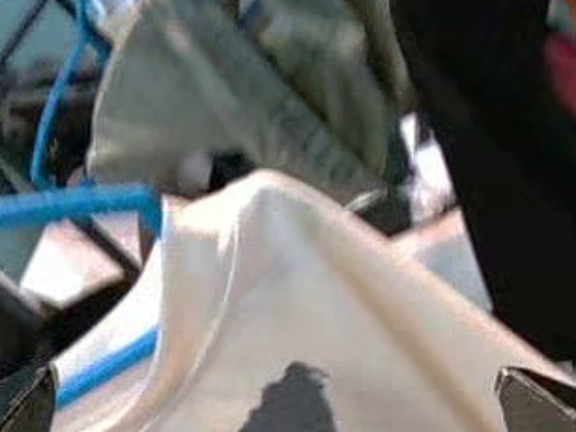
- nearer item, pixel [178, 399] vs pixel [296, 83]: pixel [178, 399]
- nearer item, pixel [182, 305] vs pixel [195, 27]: pixel [182, 305]
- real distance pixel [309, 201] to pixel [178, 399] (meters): 0.062
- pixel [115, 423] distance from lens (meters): 0.193
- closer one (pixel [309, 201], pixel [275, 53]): pixel [309, 201]
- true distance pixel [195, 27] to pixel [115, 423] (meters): 0.416
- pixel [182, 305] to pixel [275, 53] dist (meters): 0.438
